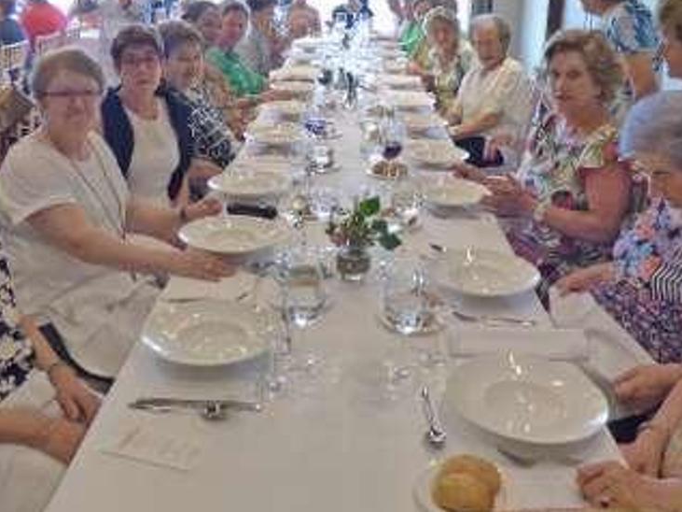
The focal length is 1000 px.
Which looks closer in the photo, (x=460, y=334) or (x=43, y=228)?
(x=460, y=334)

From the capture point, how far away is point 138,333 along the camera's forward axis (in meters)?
2.03

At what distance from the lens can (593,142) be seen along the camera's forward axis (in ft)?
8.44

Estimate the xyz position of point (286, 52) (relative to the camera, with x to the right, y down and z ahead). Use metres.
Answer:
(-0.36, -1.35, 6.69)

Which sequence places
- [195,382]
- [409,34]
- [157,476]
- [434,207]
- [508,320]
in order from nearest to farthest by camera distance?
[157,476] → [195,382] → [508,320] → [434,207] → [409,34]

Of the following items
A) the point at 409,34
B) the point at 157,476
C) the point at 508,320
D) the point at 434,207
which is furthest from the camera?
the point at 409,34

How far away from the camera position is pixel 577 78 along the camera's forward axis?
2.72 meters

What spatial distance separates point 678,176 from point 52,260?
1359mm

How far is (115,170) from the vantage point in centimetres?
256

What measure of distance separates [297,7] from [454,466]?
22.0 feet

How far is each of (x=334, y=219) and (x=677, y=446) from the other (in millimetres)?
983

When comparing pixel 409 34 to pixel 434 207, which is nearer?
pixel 434 207

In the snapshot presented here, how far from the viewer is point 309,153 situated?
10.8 ft

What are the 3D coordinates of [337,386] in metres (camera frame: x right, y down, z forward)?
(-0.01, 0.21, 1.58)

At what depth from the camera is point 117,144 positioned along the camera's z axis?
2.89 meters

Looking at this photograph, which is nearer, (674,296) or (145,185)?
(674,296)

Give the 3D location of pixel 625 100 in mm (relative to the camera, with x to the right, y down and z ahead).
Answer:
(846, -462, 2955)

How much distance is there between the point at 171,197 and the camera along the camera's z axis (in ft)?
10.6

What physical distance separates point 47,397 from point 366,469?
783 millimetres

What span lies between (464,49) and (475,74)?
86 centimetres

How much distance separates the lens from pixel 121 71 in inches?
116

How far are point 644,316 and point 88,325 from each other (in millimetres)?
1206

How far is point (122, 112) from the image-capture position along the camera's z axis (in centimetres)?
292
